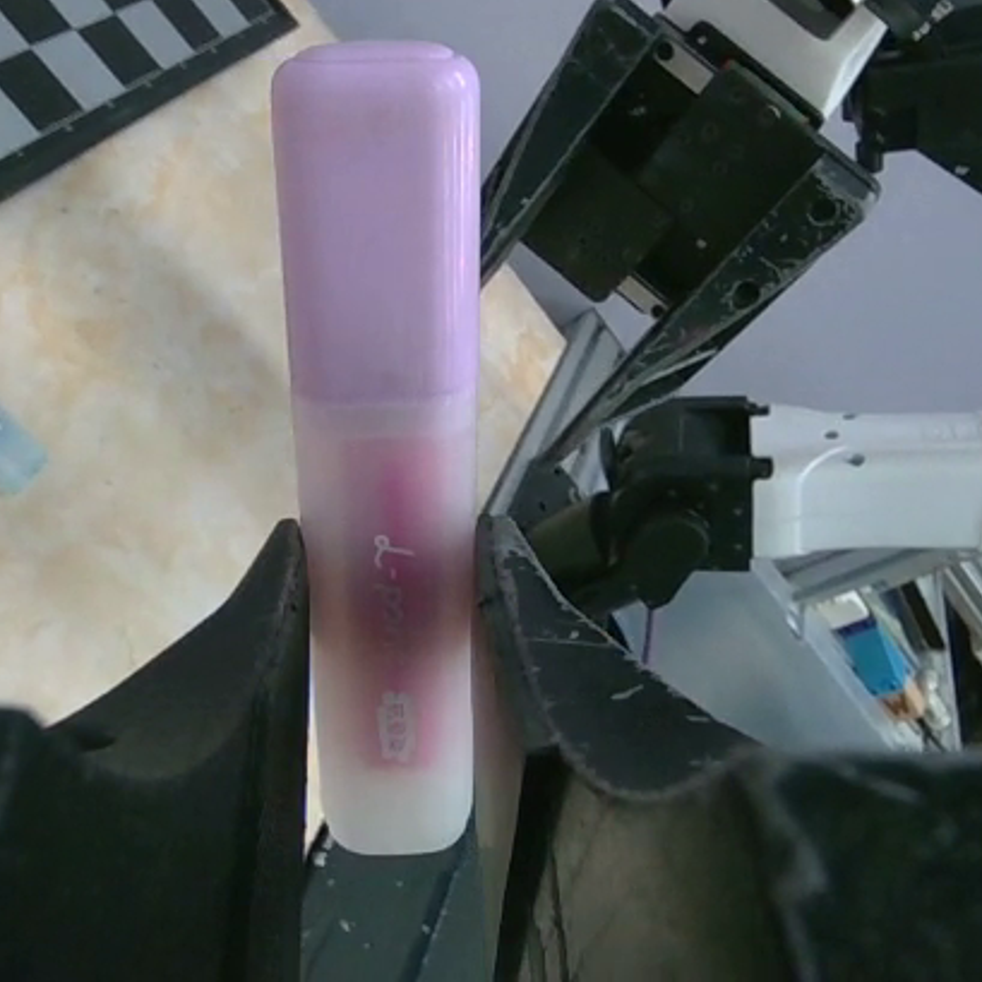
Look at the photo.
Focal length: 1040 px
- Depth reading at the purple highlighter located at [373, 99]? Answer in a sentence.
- The distance from the camera to the purple highlighter located at [373, 99] comes out to 4.5 inches.
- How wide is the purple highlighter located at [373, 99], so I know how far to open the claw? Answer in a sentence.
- The purple highlighter located at [373, 99] has a width of 0.9 inches.
